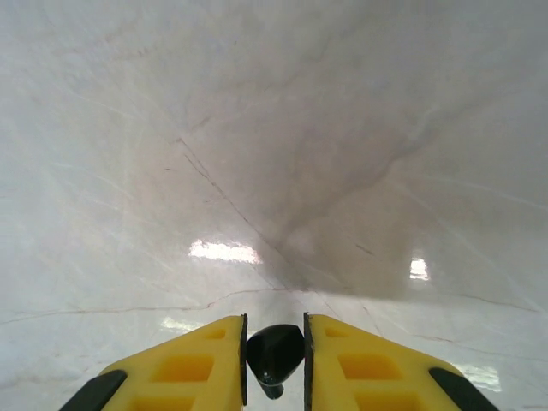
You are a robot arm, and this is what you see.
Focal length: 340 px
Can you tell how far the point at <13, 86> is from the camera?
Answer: 4.0 inches.
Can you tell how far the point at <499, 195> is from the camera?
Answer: 3.1 inches.
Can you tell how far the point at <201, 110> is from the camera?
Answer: 3.5 inches.
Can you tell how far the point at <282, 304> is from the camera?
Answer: 4.3 inches.
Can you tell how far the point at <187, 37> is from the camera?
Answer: 3.2 inches.
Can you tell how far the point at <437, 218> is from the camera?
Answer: 3.3 inches.
